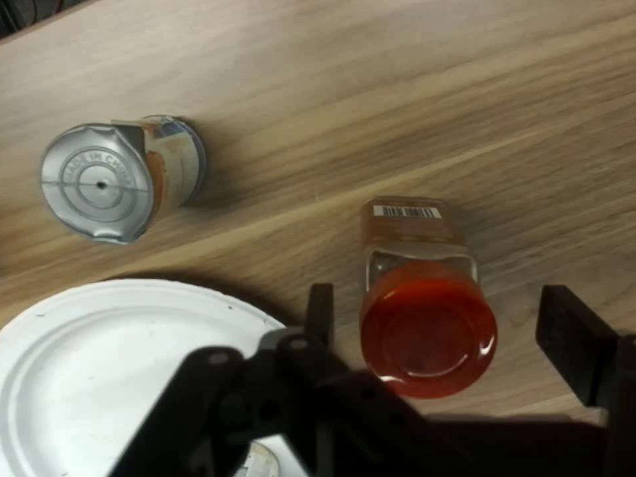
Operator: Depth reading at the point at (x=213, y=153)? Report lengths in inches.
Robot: 9.7 inches
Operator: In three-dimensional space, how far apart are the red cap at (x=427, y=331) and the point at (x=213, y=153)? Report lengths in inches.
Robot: 5.8 inches
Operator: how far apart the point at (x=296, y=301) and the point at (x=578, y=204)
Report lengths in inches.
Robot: 6.1 inches
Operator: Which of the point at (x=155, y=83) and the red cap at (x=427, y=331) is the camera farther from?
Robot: The point at (x=155, y=83)
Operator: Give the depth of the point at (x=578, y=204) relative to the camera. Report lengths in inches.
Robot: 9.4 inches
